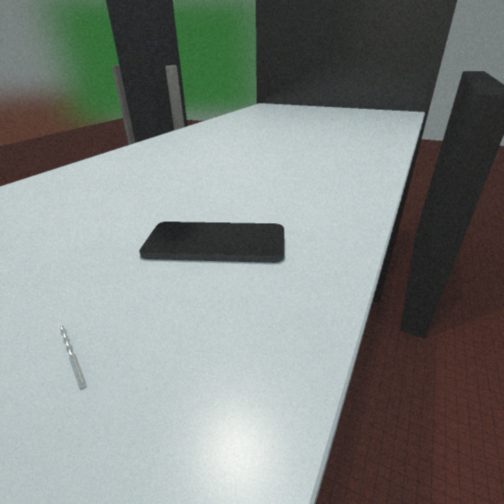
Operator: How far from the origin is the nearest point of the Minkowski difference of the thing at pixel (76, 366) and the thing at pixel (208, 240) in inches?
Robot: about 4.0 inches
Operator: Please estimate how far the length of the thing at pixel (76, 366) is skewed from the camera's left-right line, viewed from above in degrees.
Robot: about 53 deg
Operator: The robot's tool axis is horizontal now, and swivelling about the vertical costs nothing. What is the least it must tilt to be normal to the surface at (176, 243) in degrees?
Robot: about 90 deg
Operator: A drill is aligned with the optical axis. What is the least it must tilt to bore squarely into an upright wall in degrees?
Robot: about 32 deg
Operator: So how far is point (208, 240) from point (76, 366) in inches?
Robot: about 6.8 inches
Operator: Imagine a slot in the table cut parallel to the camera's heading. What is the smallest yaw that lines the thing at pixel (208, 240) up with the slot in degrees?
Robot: about 85 deg
